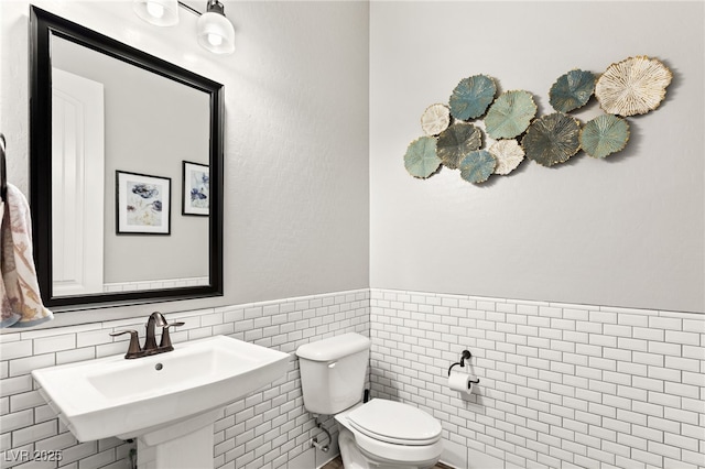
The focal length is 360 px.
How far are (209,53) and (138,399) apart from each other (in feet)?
4.65

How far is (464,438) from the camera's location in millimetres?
2113

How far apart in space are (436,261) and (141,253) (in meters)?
1.59

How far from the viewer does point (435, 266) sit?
88.9 inches

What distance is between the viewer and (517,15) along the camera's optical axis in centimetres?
198

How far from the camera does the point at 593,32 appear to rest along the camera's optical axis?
1764 millimetres

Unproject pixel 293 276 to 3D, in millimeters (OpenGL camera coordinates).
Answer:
(-327, -235, -2010)

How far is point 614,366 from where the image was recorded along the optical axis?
1699 mm

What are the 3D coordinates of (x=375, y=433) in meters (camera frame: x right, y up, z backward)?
(0.11, -0.95, -1.73)

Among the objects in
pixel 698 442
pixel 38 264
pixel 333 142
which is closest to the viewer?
pixel 38 264

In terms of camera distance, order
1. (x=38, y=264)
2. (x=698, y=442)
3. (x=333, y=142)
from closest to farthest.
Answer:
(x=38, y=264) < (x=698, y=442) < (x=333, y=142)

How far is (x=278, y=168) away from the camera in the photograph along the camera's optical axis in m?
1.93

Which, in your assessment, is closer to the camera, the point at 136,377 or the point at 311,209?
the point at 136,377

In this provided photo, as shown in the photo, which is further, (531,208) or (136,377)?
(531,208)

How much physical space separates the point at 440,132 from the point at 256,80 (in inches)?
43.7

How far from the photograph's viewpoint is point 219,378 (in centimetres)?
111

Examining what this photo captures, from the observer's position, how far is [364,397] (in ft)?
7.86

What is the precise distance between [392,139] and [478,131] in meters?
0.60

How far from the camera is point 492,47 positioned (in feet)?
6.74

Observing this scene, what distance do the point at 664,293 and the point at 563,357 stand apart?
53 cm

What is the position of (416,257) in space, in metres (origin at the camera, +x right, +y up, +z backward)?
(0.42, -0.15, -2.34)

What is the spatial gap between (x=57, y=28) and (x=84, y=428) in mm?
1250
